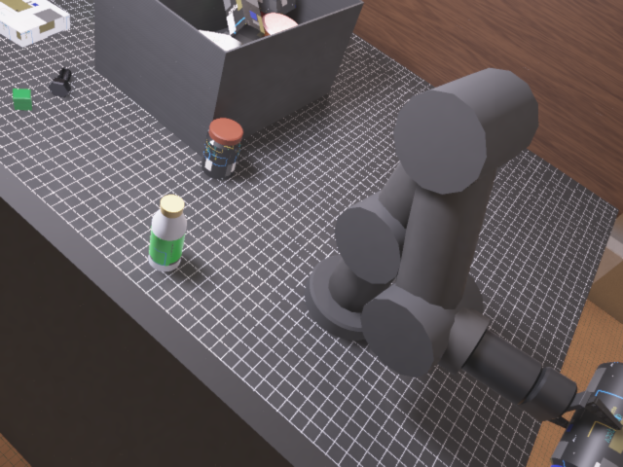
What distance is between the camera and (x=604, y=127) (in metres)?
1.16

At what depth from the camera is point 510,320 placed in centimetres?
89.0

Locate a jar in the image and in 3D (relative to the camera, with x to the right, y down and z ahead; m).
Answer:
(222, 149), at (-0.147, -0.139, 0.833)

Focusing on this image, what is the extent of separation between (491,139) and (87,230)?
57.7cm

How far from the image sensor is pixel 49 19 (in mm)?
984

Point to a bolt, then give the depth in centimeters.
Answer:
(60, 84), 88.5 centimeters

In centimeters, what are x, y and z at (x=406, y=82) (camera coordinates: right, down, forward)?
(24.7, -39.3, 131.5)

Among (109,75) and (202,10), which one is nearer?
(109,75)

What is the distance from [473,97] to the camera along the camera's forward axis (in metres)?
0.48

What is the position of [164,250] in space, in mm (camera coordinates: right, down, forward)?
(-205, 24, 705)

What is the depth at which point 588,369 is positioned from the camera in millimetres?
1898

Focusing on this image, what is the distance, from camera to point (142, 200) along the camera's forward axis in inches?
32.05

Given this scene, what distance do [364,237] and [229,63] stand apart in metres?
0.36

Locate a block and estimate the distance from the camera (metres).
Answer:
[22, 99], 0.843 metres

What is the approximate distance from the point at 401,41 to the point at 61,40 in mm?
813

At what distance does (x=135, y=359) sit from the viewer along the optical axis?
0.40m

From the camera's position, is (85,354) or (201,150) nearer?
(85,354)

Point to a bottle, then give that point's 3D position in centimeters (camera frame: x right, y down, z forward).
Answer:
[167,234], at (-19.3, 0.2, 68.0)

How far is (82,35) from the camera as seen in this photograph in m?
1.04

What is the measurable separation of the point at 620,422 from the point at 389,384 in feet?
0.98

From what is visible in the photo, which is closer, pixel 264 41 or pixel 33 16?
pixel 264 41
